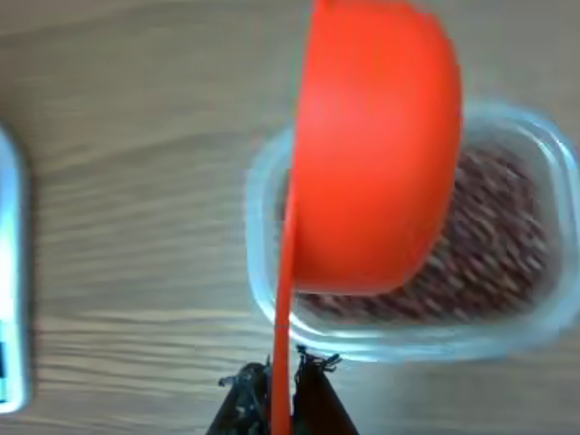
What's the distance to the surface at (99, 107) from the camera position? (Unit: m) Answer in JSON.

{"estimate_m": 0.378}

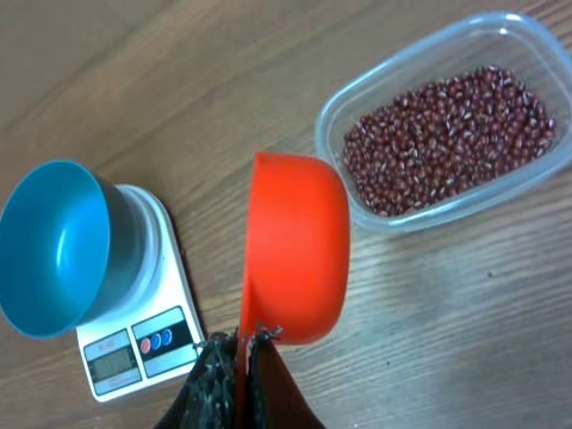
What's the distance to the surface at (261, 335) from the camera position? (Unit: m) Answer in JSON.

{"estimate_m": 0.089}

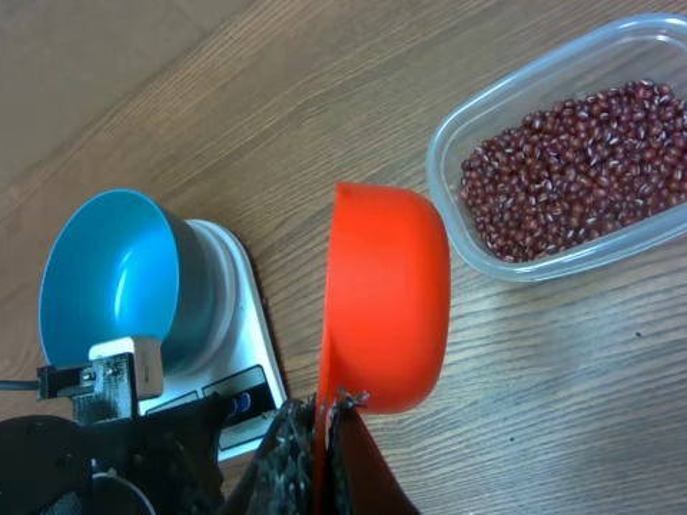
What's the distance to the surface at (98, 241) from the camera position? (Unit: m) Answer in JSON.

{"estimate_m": 0.411}

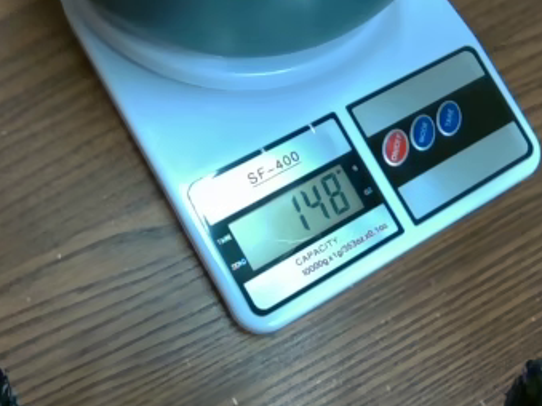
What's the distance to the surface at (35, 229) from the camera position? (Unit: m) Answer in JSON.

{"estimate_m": 0.203}

